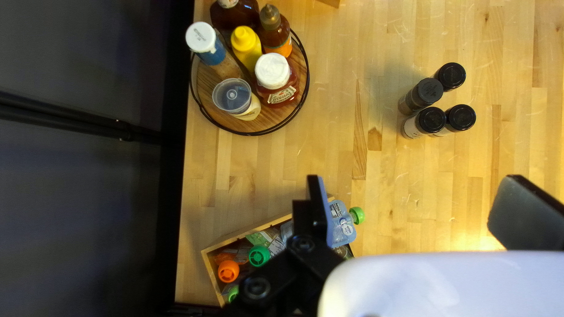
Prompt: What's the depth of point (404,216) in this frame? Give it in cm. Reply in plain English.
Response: The z-distance from the camera to point (404,216) is 61.8 cm.

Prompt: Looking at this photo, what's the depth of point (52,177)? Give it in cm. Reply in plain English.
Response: Point (52,177) sits 52.6 cm from the camera.

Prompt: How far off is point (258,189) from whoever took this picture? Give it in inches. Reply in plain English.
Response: The depth of point (258,189) is 25.5 in.

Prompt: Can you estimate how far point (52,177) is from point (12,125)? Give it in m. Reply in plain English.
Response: The straight-line distance between point (12,125) and point (52,177) is 0.107 m.

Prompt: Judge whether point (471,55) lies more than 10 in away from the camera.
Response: Yes.

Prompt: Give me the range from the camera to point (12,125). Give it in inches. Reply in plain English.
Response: From the lens, point (12,125) is about 17.9 in away.

